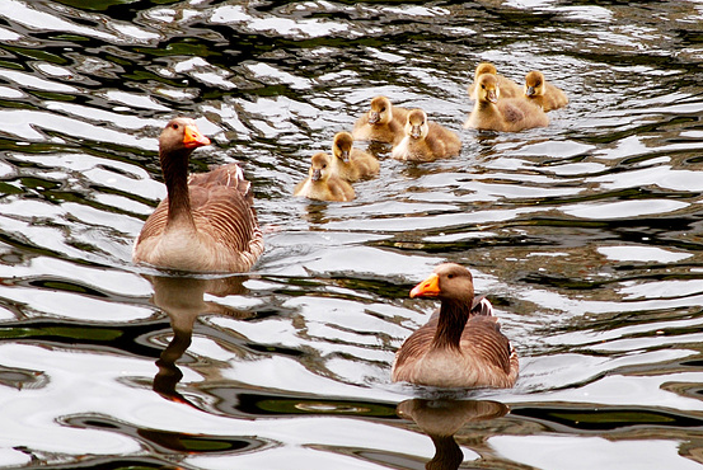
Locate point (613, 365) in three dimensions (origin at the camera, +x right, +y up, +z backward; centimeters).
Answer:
(180, -90, -867)

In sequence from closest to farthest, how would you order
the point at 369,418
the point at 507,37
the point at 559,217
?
the point at 369,418 < the point at 559,217 < the point at 507,37

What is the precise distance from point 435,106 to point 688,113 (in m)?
3.10

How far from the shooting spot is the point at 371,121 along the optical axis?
47.6 feet

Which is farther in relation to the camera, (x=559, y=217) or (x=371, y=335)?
(x=559, y=217)

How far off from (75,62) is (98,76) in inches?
20.3

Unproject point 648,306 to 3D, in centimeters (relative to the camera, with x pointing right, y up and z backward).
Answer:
(227, -55, -963)

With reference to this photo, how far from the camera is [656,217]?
38.7 ft

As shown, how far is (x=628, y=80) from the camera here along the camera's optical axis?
53.2 feet

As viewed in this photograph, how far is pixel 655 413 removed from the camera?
317 inches

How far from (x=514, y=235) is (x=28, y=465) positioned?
17.8 ft

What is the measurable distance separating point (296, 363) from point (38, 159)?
5.27 meters

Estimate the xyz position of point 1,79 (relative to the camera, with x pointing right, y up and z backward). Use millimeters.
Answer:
(-4161, 1853, -15045)

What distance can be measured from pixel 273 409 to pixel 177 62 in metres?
8.95

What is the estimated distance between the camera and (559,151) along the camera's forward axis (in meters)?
14.0

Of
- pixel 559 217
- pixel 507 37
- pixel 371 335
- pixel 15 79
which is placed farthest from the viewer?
pixel 507 37

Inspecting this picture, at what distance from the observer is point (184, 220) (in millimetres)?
10689

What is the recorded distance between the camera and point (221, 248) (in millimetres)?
10820

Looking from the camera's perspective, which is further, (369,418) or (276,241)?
(276,241)

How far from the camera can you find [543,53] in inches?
688

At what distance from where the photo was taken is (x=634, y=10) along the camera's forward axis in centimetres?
1908

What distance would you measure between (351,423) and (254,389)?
0.79 meters

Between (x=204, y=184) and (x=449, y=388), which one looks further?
(x=204, y=184)
